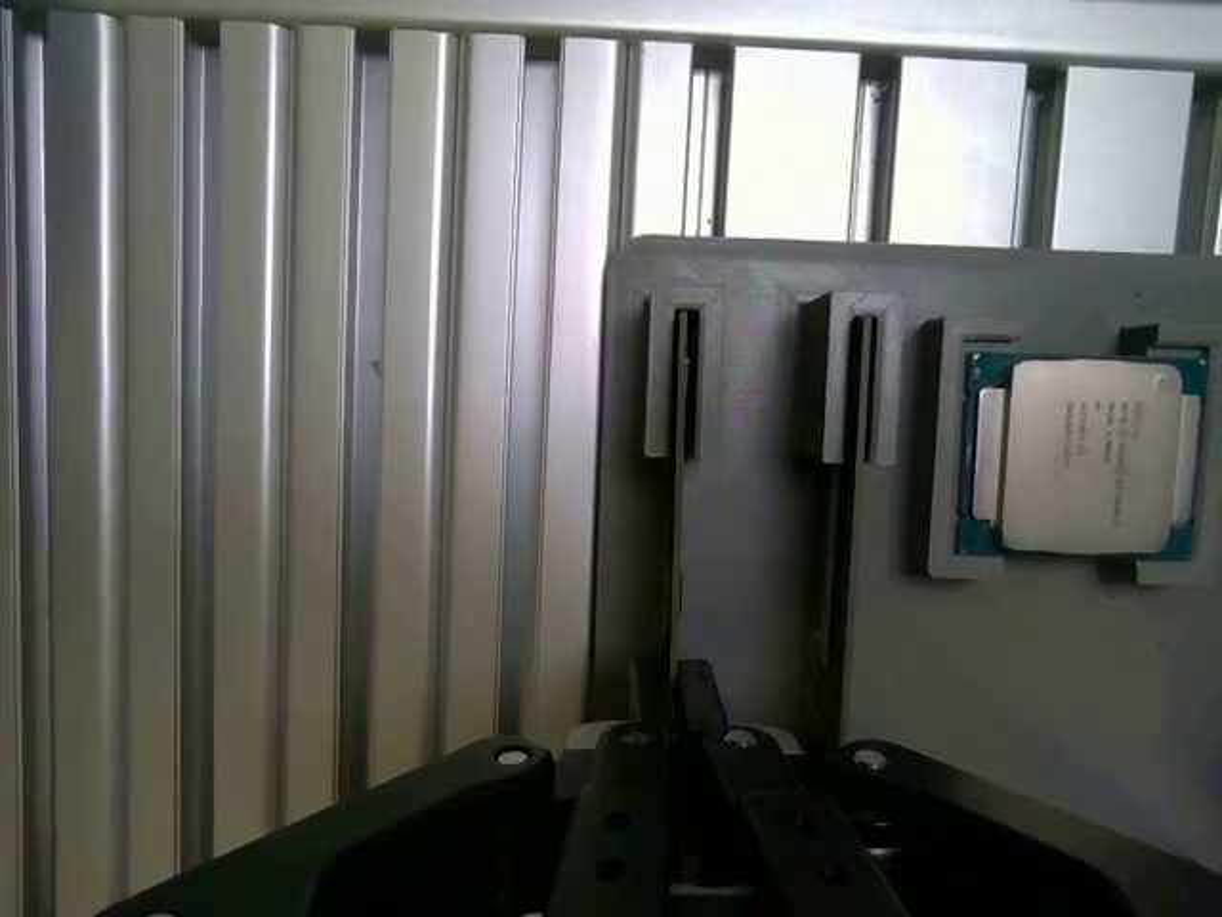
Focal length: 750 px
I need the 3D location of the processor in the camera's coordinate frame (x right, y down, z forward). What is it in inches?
(4.1, -0.1, 6.4)
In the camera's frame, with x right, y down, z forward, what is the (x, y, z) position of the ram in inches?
(0.6, 0.3, 6.7)
